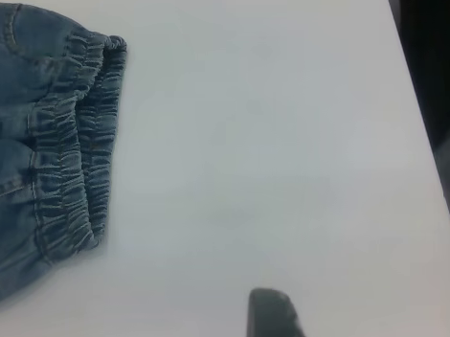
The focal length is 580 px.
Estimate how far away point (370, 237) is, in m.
0.444
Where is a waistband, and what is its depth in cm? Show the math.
Position in the image: (74, 157)
Edges: (35, 140), (112, 150)
Apparent size = √((112 - 35)² + (150 - 140)²) = 78 px
Actual size ≈ 6.6 cm
Depth = focal length · actual size / apparent size = 580 · 6.6 / 78 = 49.1 cm
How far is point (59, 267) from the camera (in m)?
0.454
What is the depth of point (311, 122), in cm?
50.2
